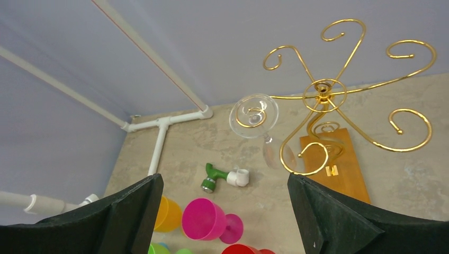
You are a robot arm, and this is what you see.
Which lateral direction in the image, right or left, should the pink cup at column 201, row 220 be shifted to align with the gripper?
right
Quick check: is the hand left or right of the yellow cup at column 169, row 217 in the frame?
right
